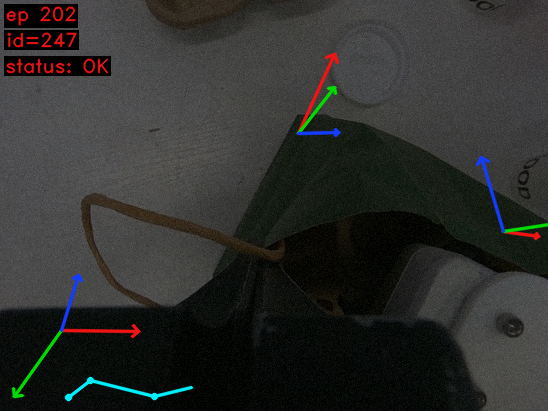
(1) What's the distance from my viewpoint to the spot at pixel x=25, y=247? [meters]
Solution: It's 0.368 m away.
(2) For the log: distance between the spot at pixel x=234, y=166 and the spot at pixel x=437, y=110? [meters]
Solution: I get 0.270 m.
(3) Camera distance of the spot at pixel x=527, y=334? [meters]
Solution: The camera is 0.087 m from the spot at pixel x=527, y=334.
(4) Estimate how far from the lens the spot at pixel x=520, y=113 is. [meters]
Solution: Estimated at 0.448 m.
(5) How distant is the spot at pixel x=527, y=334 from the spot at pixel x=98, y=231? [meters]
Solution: 0.393 m
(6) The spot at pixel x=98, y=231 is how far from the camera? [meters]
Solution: I'd estimate 0.378 m.
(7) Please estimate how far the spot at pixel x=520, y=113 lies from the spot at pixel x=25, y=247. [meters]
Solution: Somewhere around 0.636 m.
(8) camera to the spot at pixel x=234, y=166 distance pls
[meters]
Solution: Its depth is about 0.396 m.
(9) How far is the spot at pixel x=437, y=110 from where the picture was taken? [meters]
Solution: 0.429 m or so.
